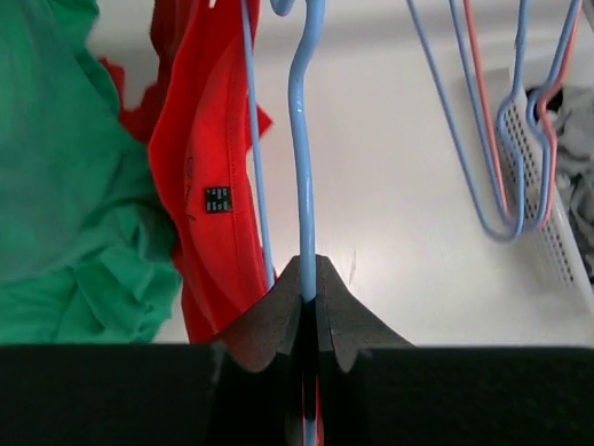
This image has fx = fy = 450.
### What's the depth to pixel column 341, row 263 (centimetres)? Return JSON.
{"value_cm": 53.9}

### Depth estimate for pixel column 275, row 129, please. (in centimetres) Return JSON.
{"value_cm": 54.6}

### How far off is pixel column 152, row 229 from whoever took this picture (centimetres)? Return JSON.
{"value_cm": 38.5}

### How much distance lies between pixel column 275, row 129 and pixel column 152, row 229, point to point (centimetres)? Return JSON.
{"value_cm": 22.2}

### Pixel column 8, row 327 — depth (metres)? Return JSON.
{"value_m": 0.407}

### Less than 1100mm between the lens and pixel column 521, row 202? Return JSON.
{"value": true}

